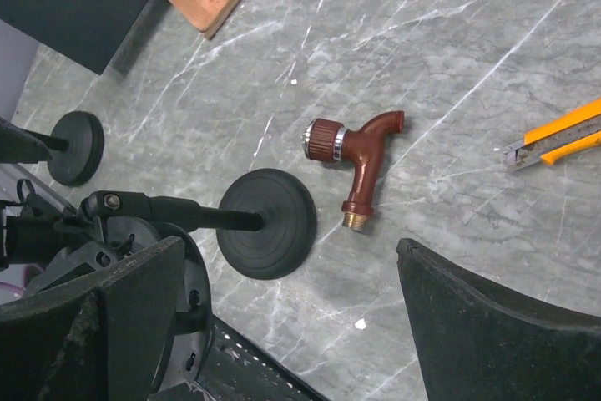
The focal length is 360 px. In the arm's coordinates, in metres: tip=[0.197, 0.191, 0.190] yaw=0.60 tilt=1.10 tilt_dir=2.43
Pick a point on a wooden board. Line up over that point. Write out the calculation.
Wooden board: at (209, 20)
Spot straight below the gripper: (393, 252)
Offset right in the picture ~ -0.198 m
Offset up in the picture ~ 0.271 m
Picture right, in the arm's axes = (cos(yaw), sin(yaw)) = (cos(0.60), sin(0.60)) = (0.825, 0.565)
Picture up, in the arm's axes = (-sin(yaw), cos(yaw)) = (-0.565, 0.825)
Move = offset right * picture right + offset up * picture up = -0.198 * (0.825, 0.565) + 0.271 * (-0.565, 0.825) = (-0.316, 0.112) m
New position = tip + move = (0.197, 0.191) + (-0.316, 0.112) = (-0.119, 0.303) m
Distance to move = sqrt((-0.316)**2 + 0.112**2) = 0.335 m
Lined up already (within 0.02 m)? 0.335 >= 0.02, so no
